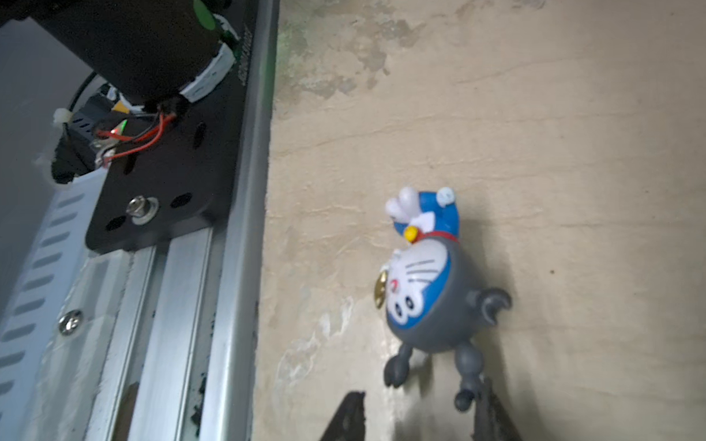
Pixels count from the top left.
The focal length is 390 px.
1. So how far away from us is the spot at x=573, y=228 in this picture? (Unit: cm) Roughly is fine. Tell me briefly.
The spot at x=573, y=228 lies at roughly 11 centimetres from the camera.
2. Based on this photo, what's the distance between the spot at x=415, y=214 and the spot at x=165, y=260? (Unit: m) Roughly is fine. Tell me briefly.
Between the spot at x=415, y=214 and the spot at x=165, y=260, the distance is 0.12 metres.
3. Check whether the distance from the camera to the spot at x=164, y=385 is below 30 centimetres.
yes
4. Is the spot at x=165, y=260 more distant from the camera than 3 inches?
yes
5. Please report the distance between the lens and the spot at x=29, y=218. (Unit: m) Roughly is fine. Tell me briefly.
Seen from the camera, the spot at x=29, y=218 lies at a depth of 0.25 metres.
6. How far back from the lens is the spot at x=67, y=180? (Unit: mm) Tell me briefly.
The estimated depth of the spot at x=67, y=180 from the camera is 252 millimetres.
